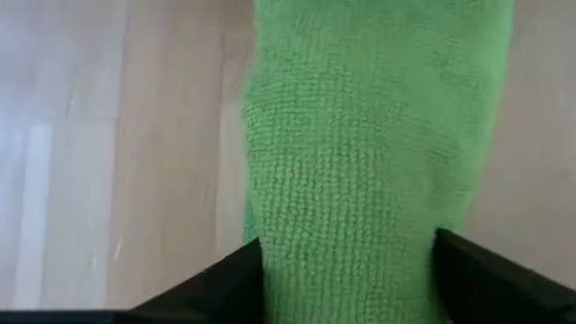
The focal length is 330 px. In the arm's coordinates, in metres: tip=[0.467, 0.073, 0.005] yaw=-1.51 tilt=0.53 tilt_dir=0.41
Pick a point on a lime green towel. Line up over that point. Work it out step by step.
Lime green towel: at (373, 93)
Spot straight below the gripper: (355, 245)
Error right in the image ≈ 0.009 m
Error up in the image ≈ 0.045 m
Image right, in the arm's axes = (cos(yaw), sin(yaw)) = (cos(-1.51), sin(-1.51)) = (0.061, -0.998)
Image up, in the arm's axes = (-sin(yaw), cos(yaw)) = (0.998, 0.061)
Move = error right * image right + error up * image up = 0.009 * (0.061, -0.998) + 0.045 * (0.998, 0.061) = (0.045, -0.006) m
Target = tip + move = (0.467, 0.073) + (0.045, -0.006) = (0.512, 0.067) m
Distance to move = sqrt(0.045^2 + (-0.006)^2) = 0.045 m
Lined up to begin with (within 0.02 m)? 0.045 >= 0.02, so no
